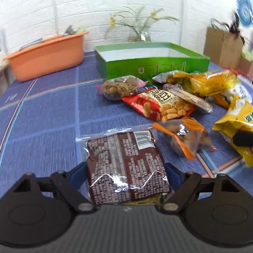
What depth would a depth sensor at the camera report for the blue tablecloth @ (x=42, y=116) (inches)? Leave out the unit.
Answer: 10.0
What depth would a depth sensor at the camera report for the red peanut packet @ (x=159, y=103) (inches)? Leave out the unit.
Answer: 8.7
What depth would a depth sensor at the camera report for the orange nut packet @ (x=184, y=134) (inches)? Leave out the unit.
Answer: 6.1
What depth would a depth sensor at the camera report for the spot at (x=137, y=64) (inches)? Leave out the unit.
Answer: 10.9
What depth would a depth sensor at the camera report for the orange tub @ (x=46, y=56) (inches)? Leave out the unit.
Answer: 14.9
